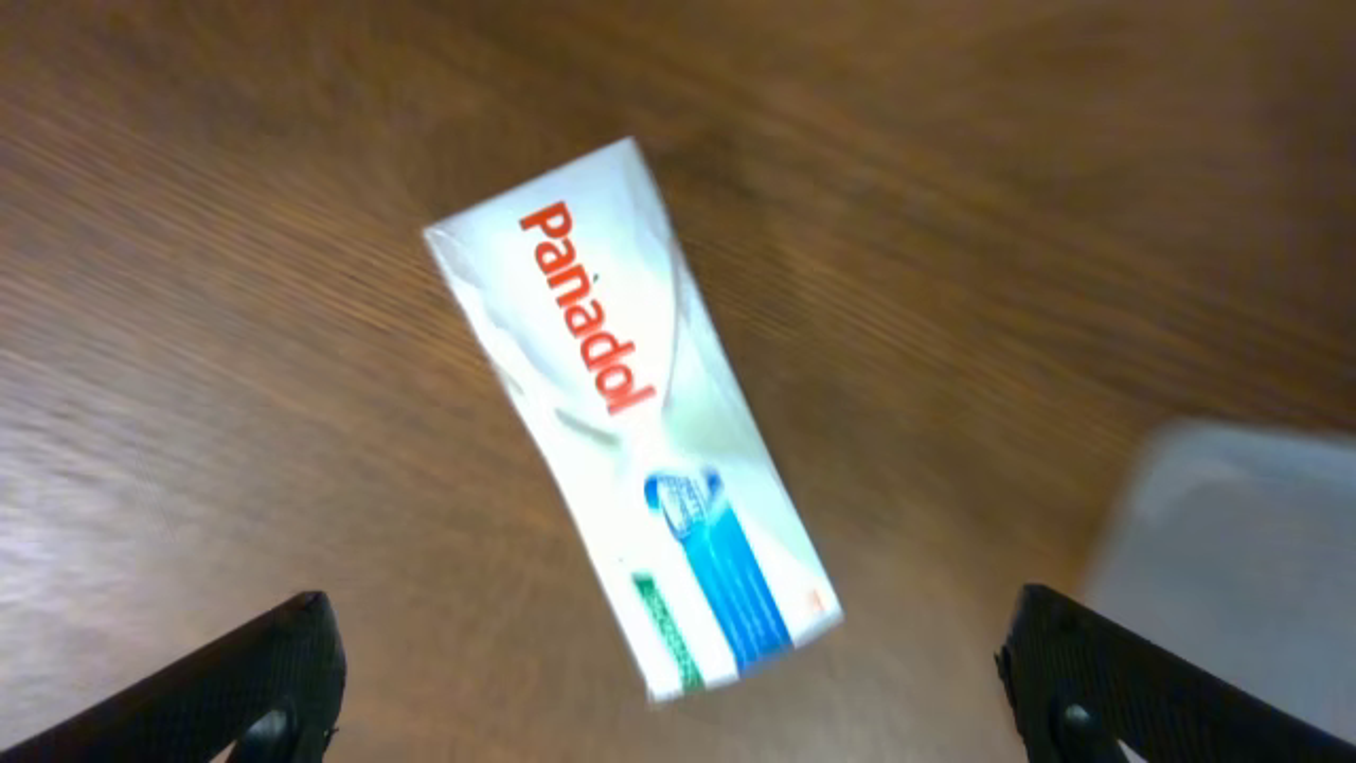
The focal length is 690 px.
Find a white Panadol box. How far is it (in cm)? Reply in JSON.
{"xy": [562, 265], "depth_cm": 14.9}
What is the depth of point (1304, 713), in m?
0.203
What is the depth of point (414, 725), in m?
0.185
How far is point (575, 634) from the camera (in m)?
0.186
